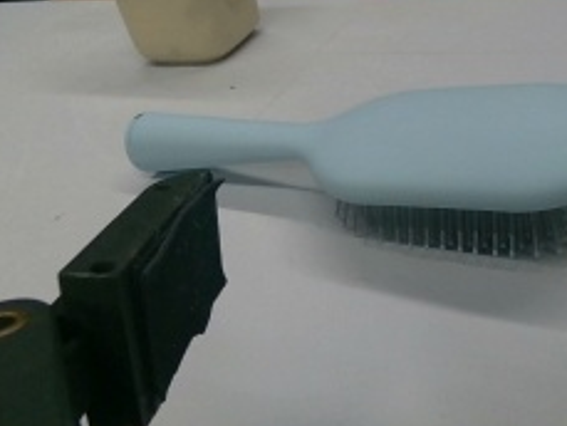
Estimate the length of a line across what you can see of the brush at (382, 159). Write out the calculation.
True size ≈ 5.7 cm
Edge pixels: (382, 97), (382, 239)
Size in pixels = 239 − 97 = 142 px
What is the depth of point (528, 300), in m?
0.179
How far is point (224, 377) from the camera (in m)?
0.172
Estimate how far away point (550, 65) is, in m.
0.305
